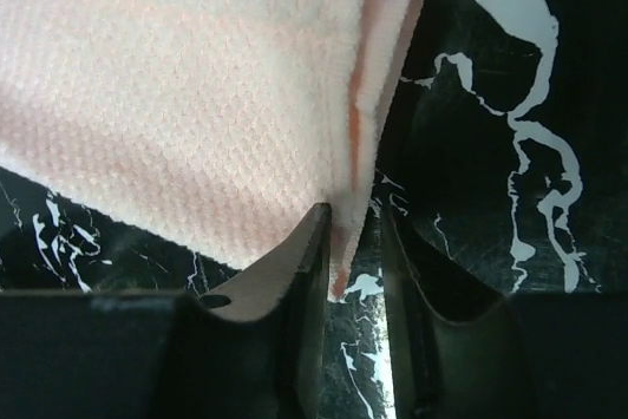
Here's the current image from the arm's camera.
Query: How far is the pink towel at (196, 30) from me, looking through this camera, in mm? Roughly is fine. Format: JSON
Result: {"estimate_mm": 136}
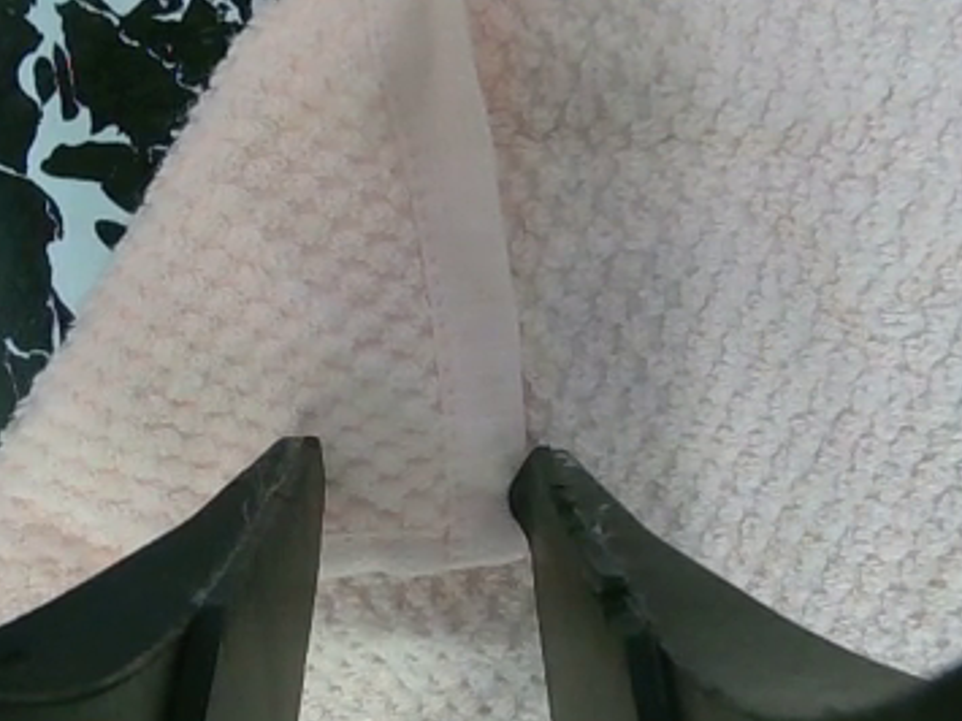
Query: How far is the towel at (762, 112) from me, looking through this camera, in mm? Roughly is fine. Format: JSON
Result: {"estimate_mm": 139}
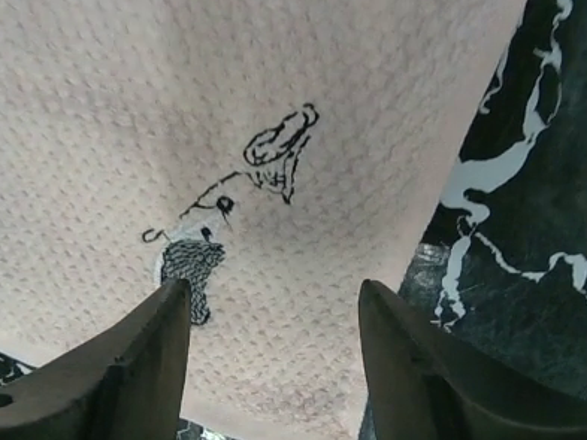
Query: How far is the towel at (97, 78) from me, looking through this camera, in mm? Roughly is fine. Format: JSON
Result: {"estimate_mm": 167}
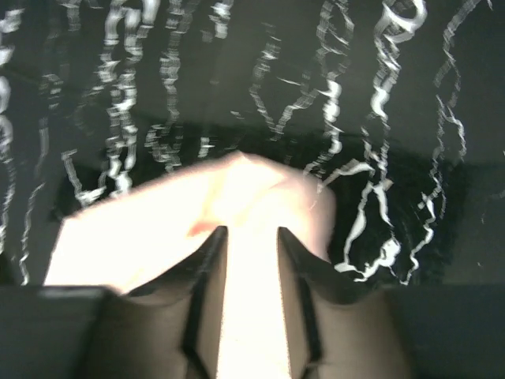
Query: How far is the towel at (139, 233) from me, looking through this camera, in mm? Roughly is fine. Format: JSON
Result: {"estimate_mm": 260}
